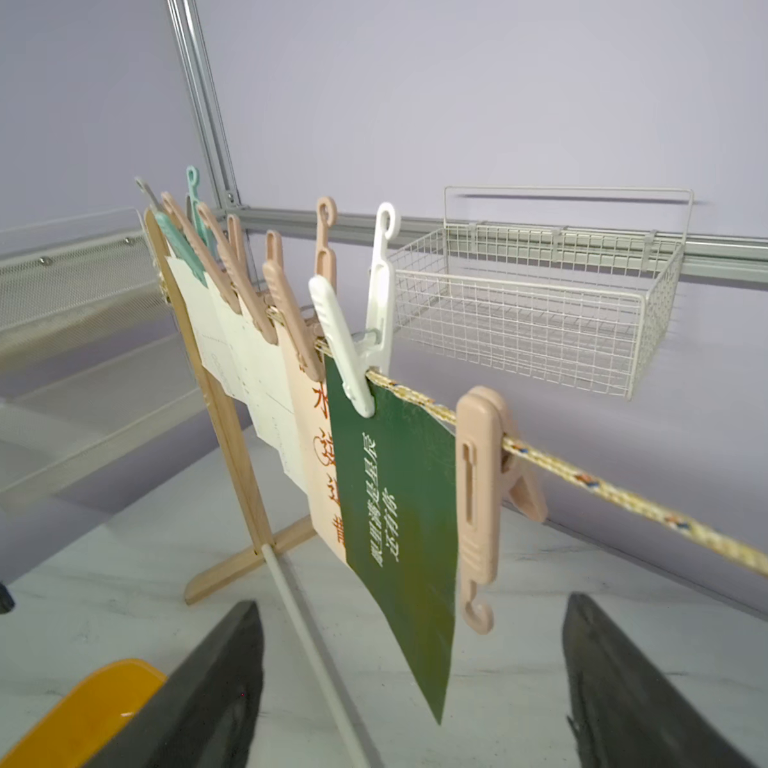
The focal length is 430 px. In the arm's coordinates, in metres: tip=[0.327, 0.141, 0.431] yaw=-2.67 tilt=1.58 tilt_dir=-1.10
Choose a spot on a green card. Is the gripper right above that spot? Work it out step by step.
Green card: pixel (392, 449)
Going straight down, the gripper lands: below the image
Gap right in the image ≈ -0.007 m
Gap up in the image ≈ 0.072 m
Image right, in the arm's axes = (cos(yaw), sin(yaw)) = (cos(-2.67), sin(-2.67)) = (-0.891, -0.454)
Image up, in the arm's axes = (-sin(yaw), cos(yaw)) = (0.454, -0.891)
Move = gap right × image right + gap up × image up = -0.007 × (-0.891, -0.454) + 0.072 × (0.454, -0.891) = (0.039, -0.061) m
Goal = tip + move = (0.327, 0.141) + (0.039, -0.061) = (0.366, 0.080) m
Length of the move = √(0.039² + (-0.061)²) = 0.072 m
Lined up (within 0.02 m)? 0.072 ≥ 0.02, so no
